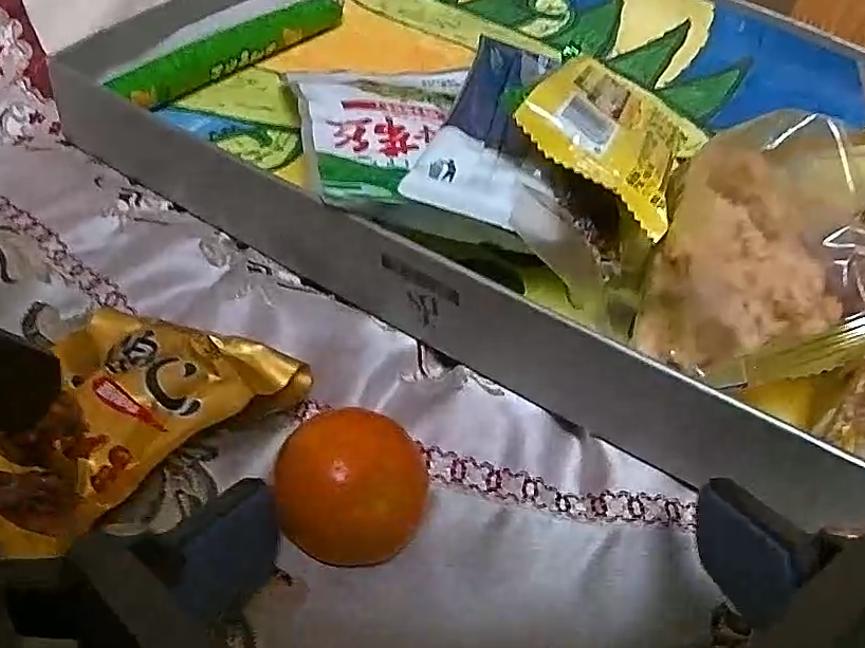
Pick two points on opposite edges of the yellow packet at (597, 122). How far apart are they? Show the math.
Physical size ≈ 4.6 cm
Edge pixels: (543, 78), (668, 179)
Size in the image = √((668 − 543)² + (179 − 78)²) = 161 px
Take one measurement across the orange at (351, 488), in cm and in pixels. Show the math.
Physical size ≈ 3.3 cm
Edge pixels: (351, 408), (351, 565)
Size in the image = 565 − 408 = 157 px
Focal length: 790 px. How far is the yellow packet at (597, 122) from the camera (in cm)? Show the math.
Depth = focal length × physical size / size in the image = 790 × 4.6 / 161 = 22.6 cm
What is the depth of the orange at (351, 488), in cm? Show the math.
Depth = focal length × physical size / size in the image = 790 × 3.3 / 157 = 16.6 cm
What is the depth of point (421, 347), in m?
0.21
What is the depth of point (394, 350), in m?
0.21
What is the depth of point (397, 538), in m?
0.16
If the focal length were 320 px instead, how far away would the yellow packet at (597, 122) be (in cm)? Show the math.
Depth = focal length × physical size / size in the image = 320 × 4.6 / 161 = 9.1 cm
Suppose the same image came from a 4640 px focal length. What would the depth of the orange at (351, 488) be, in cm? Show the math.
Depth = focal length × physical size / size in the image = 4640 × 3.3 / 157 = 97.5 cm
